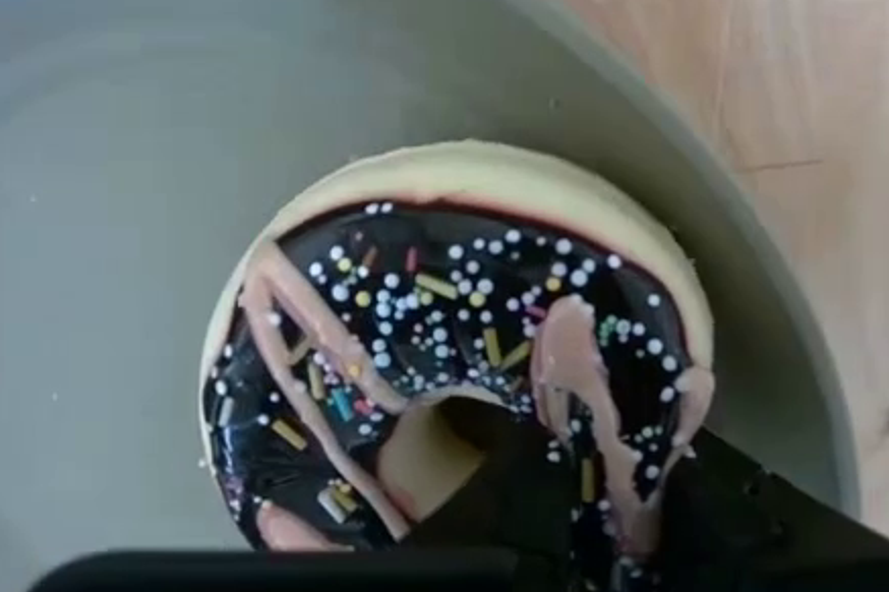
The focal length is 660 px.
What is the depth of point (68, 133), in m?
0.104
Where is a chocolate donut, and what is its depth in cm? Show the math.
Location: (460, 271)
Edges: (224, 292), (686, 445)
Apparent size = sqrt((686 - 224)**2 + (445 - 292)**2) = 487 px
Physical size ~ 6.3 cm
Depth = focal length * physical size / apparent size = 660 * 6.3 / 487 = 8.5 cm
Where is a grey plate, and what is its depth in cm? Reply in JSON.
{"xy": [135, 76], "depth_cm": 9.9}
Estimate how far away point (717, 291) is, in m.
0.103
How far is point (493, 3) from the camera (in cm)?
9.0
